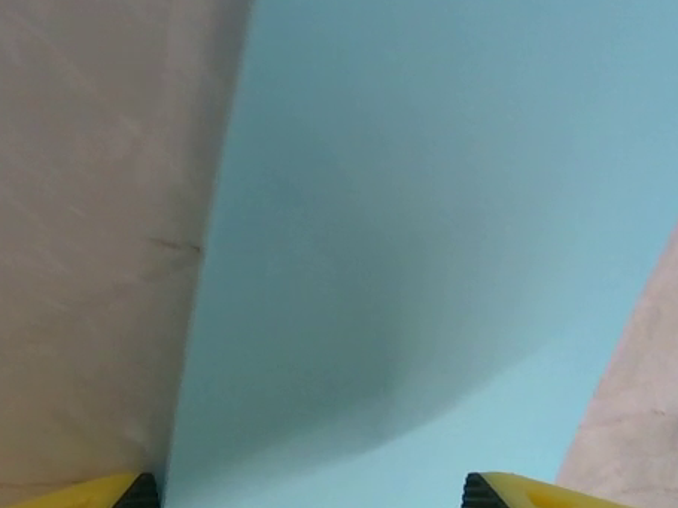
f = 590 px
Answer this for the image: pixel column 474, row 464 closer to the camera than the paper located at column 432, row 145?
No
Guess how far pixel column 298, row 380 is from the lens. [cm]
9.5 cm
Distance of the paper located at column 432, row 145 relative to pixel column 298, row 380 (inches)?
1.7 in
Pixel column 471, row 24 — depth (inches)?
3.5 in
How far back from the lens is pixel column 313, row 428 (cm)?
9.9 cm
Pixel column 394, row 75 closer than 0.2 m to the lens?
Yes
